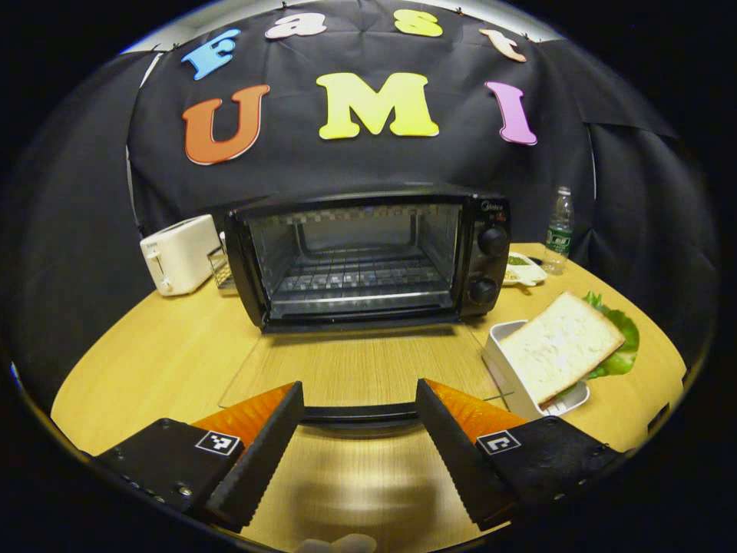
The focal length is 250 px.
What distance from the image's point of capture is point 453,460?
71 mm

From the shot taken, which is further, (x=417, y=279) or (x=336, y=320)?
(x=417, y=279)

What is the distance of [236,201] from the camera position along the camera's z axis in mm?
617

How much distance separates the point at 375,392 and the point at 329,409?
64 millimetres

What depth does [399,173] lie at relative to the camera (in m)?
0.632

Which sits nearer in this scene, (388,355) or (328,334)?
(388,355)

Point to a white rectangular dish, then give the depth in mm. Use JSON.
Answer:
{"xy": [507, 369], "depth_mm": 206}

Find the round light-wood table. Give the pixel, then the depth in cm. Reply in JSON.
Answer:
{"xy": [166, 361], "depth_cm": 25.4}

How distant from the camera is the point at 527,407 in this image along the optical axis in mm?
161

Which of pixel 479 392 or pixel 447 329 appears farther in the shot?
pixel 447 329

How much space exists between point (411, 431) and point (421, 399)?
0.094m

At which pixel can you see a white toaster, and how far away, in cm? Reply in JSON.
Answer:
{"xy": [180, 253], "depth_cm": 41.3}

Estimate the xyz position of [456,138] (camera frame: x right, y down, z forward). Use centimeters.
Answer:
(26.4, -46.8, 59.0)

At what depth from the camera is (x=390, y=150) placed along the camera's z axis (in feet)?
1.992

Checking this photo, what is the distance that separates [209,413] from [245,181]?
2.175ft

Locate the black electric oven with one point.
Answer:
(365, 261)

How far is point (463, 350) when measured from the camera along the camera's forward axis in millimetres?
285

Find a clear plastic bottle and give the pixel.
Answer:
[557, 230]

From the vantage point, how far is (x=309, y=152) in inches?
23.32

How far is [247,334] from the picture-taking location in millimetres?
332

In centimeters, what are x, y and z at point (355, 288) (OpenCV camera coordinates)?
(-2.1, 2.1, 37.5)

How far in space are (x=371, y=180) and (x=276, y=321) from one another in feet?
1.670
